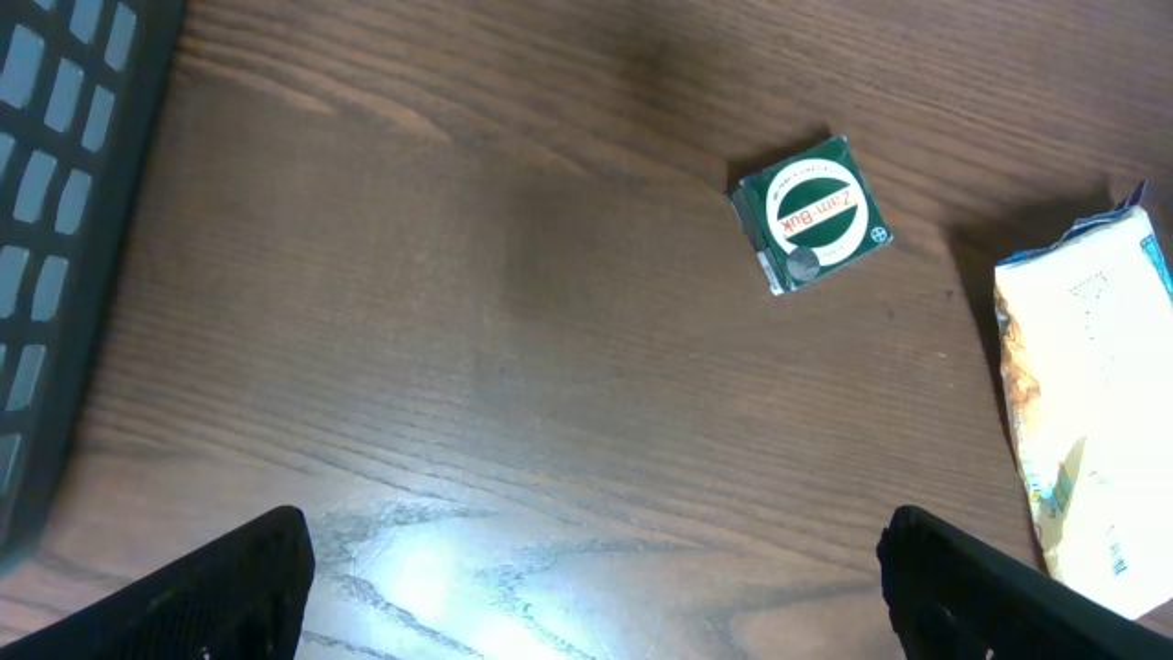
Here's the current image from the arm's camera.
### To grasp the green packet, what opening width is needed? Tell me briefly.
To grasp the green packet, the gripper must open about 2.6 inches.

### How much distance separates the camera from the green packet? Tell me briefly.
The green packet is at a depth of 12.0 inches.

